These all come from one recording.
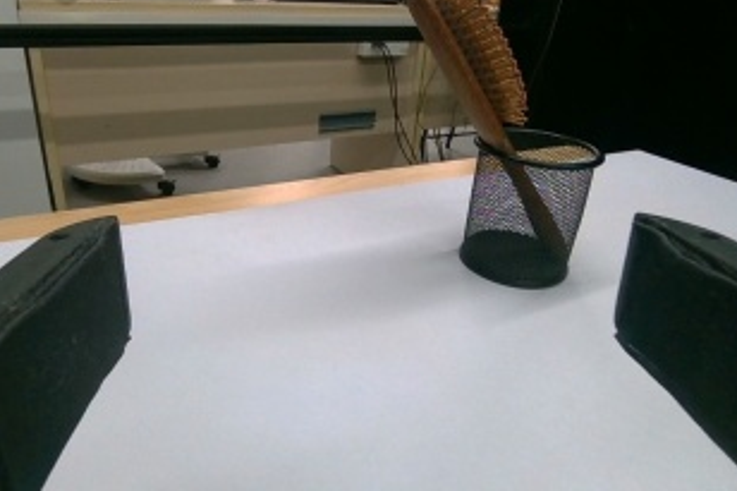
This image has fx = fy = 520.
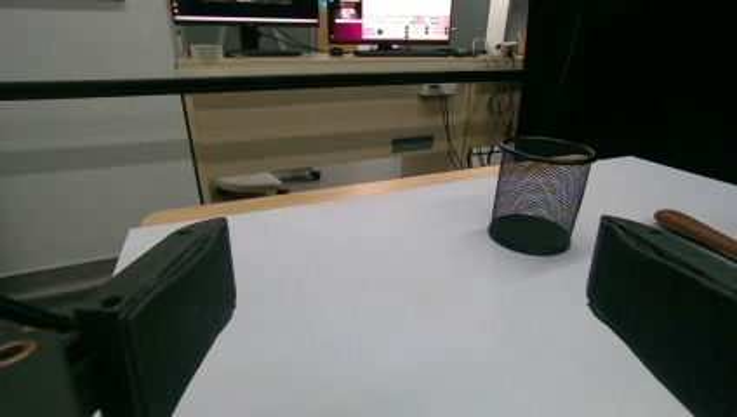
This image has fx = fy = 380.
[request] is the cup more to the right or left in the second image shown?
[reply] right
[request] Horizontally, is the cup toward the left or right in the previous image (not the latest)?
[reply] right
